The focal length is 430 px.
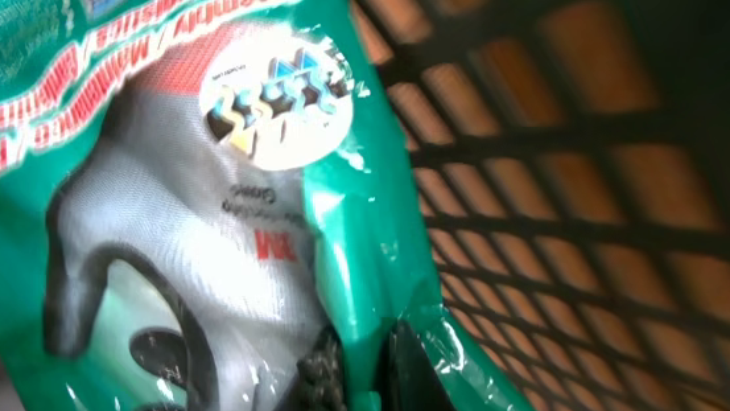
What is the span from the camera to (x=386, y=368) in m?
0.078

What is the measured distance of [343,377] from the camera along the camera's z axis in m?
0.073

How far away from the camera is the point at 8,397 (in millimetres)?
219

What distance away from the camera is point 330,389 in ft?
0.223
